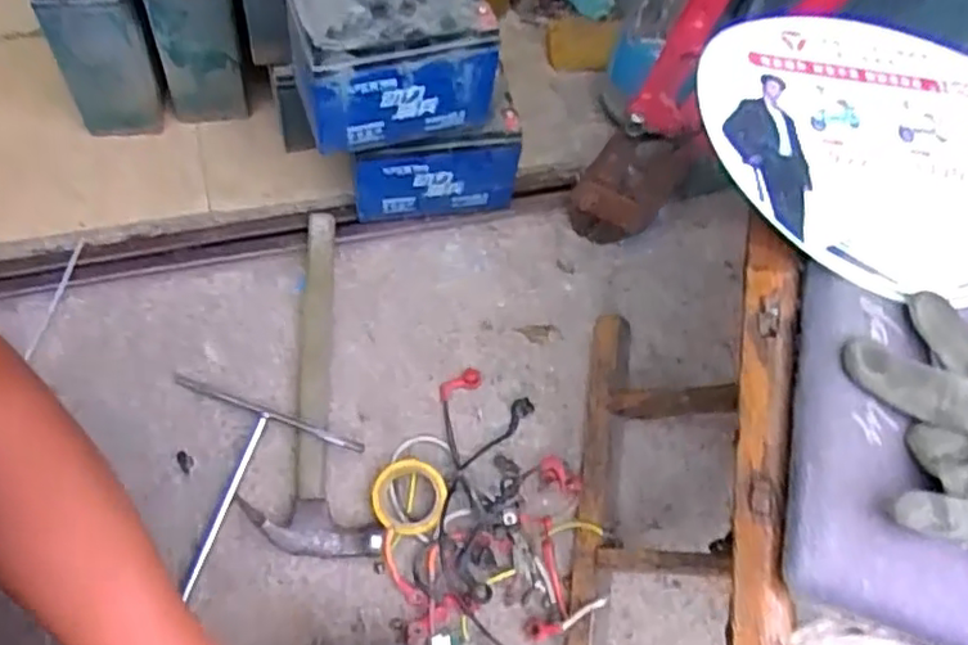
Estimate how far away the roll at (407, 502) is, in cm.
64.0
